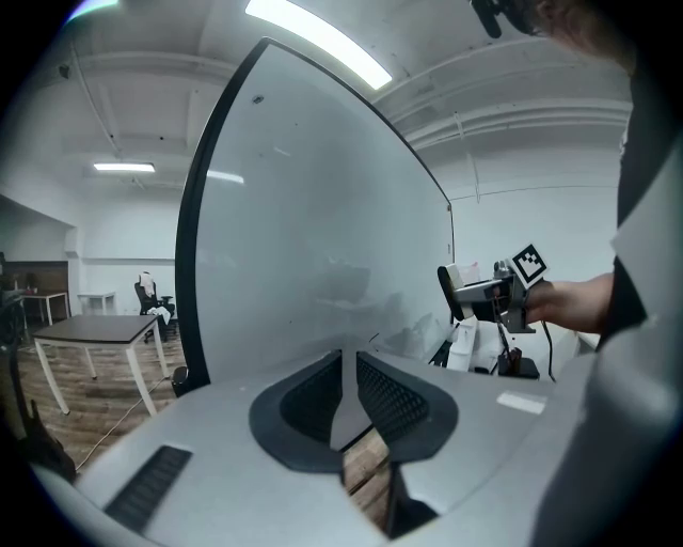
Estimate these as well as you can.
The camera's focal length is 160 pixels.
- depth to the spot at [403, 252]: 43.4cm
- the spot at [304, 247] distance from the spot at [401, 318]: 34.7cm
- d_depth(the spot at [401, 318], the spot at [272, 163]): 25.0cm
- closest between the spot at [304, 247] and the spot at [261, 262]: the spot at [261, 262]
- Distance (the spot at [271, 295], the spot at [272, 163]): 17.6cm
